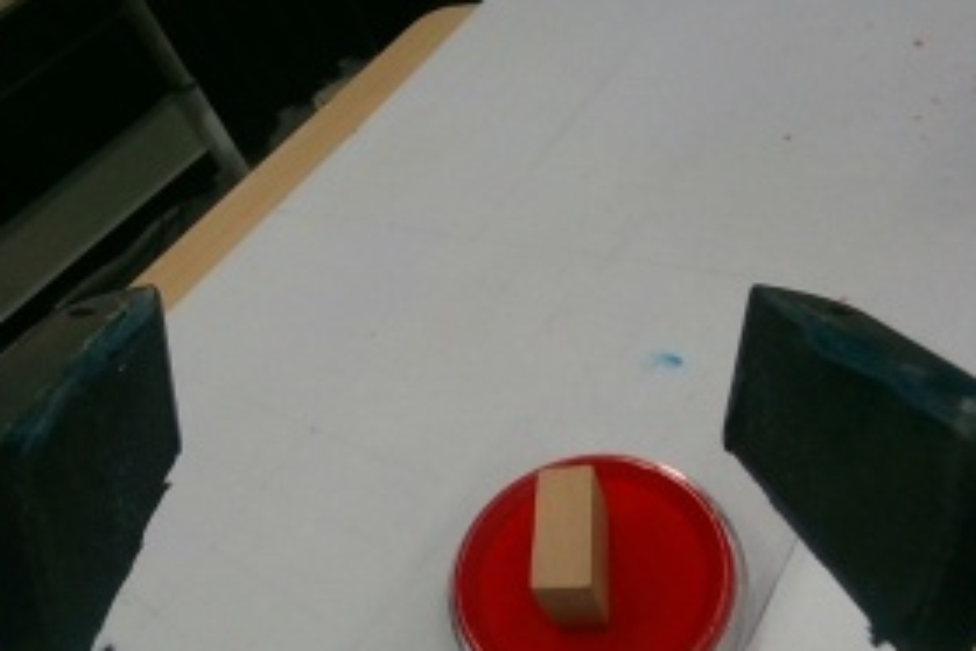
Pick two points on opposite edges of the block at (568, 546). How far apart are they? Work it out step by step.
Real span ≈ 4.0 cm
Edge pixels: (568, 467), (568, 624)
Span in the image = 624 - 467 = 157 px
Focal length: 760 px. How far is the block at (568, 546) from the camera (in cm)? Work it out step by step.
Distance from the camera = focal length × real span / span in the image = 760 × 4.0 / 157 = 19.4 cm
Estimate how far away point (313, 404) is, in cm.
31.6
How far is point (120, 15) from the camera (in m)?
1.540
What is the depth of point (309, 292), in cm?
37.3
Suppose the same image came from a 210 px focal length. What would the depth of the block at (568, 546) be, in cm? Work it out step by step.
Distance from the camera = focal length × real span / span in the image = 210 × 4.0 / 157 = 5.4 cm
